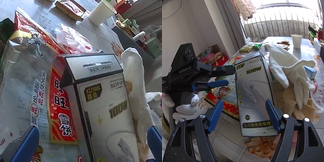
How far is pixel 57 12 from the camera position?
0.381 meters

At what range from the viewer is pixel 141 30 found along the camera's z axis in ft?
4.093

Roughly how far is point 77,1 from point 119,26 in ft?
1.442

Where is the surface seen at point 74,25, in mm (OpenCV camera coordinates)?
(-20, -159, 404)

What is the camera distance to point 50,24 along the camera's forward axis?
32.9 cm

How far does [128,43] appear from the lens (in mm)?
1082

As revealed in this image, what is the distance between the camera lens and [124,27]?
3.406ft

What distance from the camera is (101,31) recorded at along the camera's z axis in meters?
0.511

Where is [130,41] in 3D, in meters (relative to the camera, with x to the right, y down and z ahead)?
(0.371, -0.305, 1.063)

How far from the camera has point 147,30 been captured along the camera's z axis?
3.919 feet

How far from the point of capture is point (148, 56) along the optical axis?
1.192m

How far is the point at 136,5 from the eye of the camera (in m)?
1.118

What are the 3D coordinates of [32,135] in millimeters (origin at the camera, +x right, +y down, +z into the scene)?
(-35, 38, 96)
